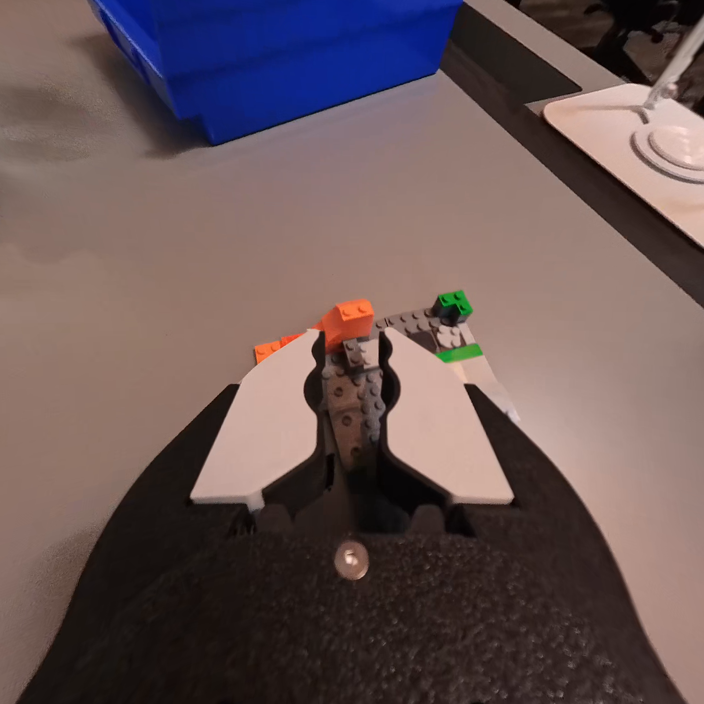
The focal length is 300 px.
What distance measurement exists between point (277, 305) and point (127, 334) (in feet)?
0.288

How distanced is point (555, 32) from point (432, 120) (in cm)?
310.0

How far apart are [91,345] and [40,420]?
0.145 ft

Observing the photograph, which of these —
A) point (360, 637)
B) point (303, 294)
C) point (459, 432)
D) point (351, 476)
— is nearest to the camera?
point (360, 637)

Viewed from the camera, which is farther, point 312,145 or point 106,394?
point 312,145

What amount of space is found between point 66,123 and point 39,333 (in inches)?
8.42

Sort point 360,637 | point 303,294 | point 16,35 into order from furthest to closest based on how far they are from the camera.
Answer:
point 16,35 > point 303,294 > point 360,637

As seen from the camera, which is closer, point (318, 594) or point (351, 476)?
point (318, 594)

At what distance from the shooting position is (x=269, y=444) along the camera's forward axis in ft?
0.243

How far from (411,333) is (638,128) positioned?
333 millimetres

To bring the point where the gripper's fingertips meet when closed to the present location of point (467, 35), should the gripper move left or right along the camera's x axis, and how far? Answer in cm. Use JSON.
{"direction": "right", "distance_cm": 14.7}

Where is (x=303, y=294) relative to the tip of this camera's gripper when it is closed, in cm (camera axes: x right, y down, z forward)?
(-3.2, -2.9, 5.0)

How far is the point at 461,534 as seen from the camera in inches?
2.48

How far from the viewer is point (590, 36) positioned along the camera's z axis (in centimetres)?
212.6

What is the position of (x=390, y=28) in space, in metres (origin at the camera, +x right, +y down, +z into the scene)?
(0.034, -0.282, 0.257)

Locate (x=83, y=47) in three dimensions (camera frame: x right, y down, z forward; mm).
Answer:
(-281, -319, 309)

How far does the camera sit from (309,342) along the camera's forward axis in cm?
11.5

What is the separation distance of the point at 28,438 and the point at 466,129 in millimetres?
399

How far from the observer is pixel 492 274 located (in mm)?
210

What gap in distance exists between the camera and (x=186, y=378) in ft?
0.543

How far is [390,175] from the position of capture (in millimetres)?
250

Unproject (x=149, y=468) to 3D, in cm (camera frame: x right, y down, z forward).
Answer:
(-4.7, 2.7, 6.8)

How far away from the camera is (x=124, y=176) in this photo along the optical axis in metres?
0.231

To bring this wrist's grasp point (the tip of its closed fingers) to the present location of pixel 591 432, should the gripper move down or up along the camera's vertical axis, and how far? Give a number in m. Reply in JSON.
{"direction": "down", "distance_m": 0.054}

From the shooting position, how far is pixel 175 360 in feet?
0.556

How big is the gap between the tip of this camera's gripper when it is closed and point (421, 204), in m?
0.154

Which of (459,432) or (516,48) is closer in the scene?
(459,432)
